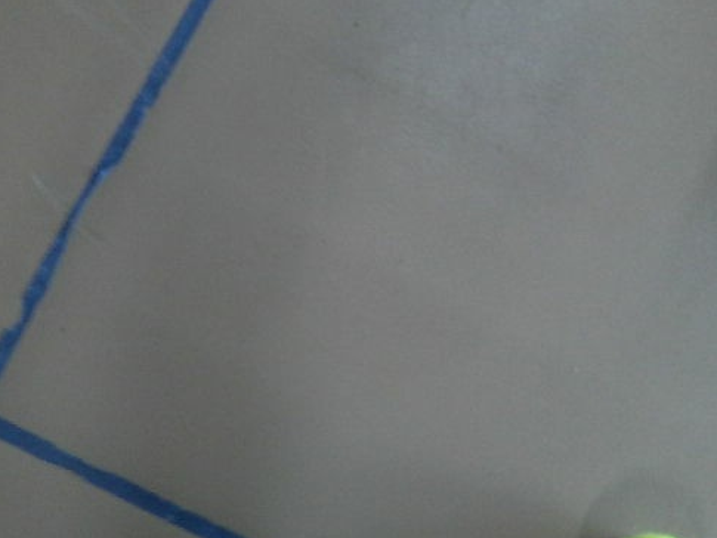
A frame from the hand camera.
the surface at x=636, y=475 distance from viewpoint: 0.36 m
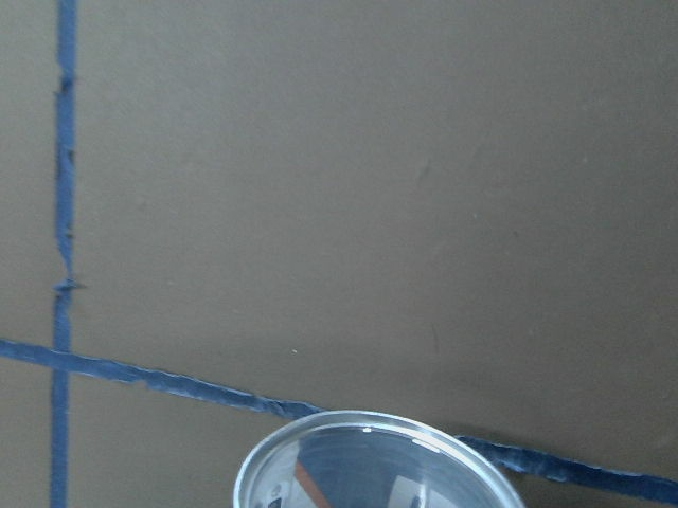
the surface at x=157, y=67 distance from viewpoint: 0.21 m
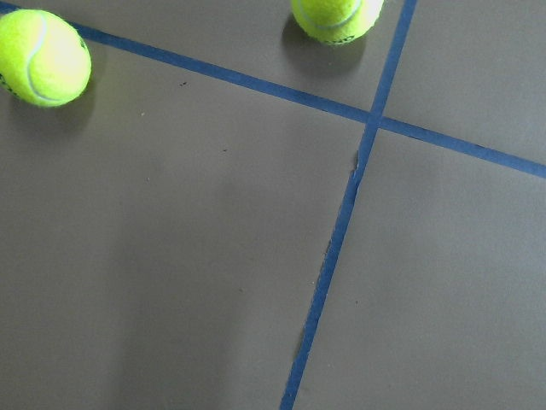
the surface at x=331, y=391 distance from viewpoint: 0.32 m
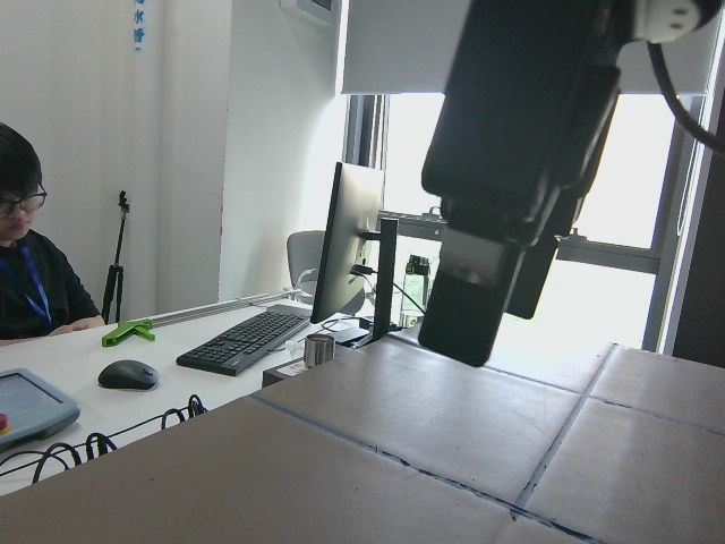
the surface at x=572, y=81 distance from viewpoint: 0.14 m
